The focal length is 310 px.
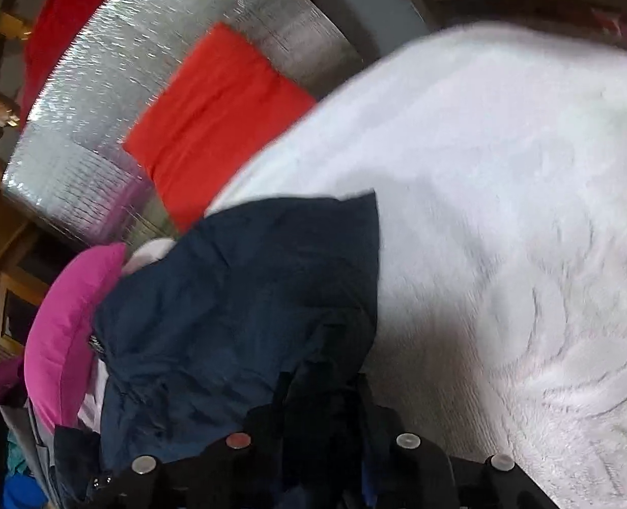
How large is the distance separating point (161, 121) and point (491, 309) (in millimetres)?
754

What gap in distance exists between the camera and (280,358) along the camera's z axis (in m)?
0.12

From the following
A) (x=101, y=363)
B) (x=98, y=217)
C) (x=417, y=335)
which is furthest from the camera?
(x=98, y=217)

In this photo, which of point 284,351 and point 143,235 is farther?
point 143,235

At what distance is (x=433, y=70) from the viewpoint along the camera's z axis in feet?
0.96

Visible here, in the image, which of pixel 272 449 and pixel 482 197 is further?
pixel 482 197

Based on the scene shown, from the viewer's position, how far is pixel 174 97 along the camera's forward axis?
613mm

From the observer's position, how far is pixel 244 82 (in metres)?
0.56

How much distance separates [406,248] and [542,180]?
3.64 inches

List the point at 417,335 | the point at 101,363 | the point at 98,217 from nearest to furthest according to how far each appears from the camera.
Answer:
the point at 417,335, the point at 101,363, the point at 98,217

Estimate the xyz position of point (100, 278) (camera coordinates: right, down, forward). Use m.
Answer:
(-0.351, 0.028, 0.428)

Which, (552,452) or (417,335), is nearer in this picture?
(552,452)

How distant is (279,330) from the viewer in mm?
128

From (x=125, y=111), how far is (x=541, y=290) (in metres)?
0.90

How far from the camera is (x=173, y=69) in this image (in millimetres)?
626

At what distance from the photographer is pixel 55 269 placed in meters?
0.75

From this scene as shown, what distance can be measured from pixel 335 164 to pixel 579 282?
24.4cm

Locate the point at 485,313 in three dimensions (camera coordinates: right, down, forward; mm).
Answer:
(78, 24, 124)

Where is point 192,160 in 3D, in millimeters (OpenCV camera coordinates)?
(-247, -200, 595)

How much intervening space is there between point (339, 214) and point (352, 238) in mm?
17

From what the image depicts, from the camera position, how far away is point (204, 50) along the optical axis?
580 mm

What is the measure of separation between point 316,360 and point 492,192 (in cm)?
13.5

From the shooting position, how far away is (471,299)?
133 millimetres
